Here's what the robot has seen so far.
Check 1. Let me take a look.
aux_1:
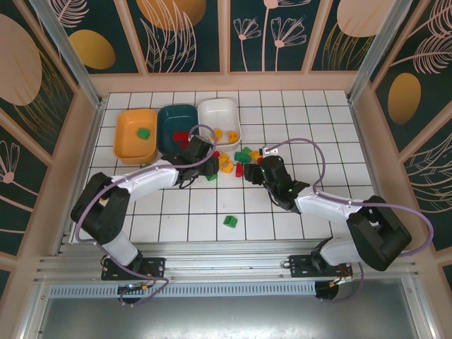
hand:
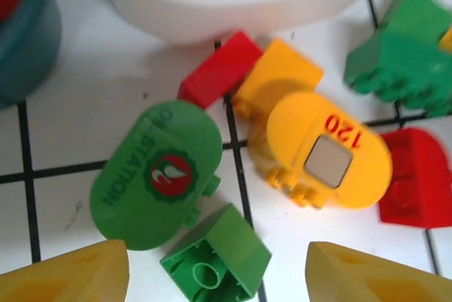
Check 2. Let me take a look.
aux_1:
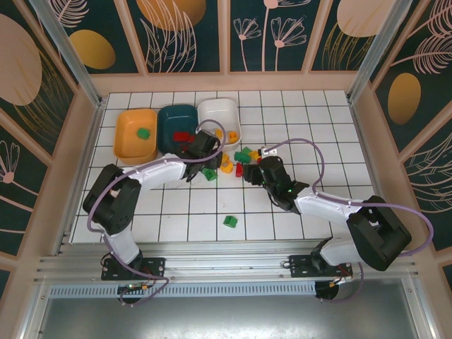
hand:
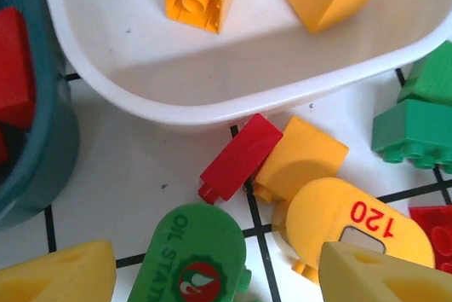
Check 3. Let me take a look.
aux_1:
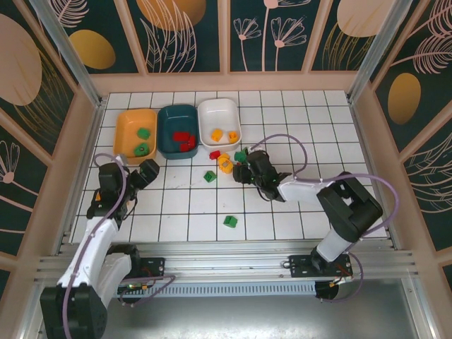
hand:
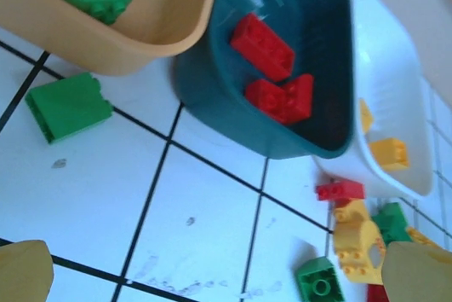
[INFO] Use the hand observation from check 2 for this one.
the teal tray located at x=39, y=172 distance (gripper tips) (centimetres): 6.5
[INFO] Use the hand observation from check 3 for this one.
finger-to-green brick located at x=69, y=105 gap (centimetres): 14.4
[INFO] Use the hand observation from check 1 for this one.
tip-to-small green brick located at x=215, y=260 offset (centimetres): 0.0 left / 3.7 down / 3.4 forward
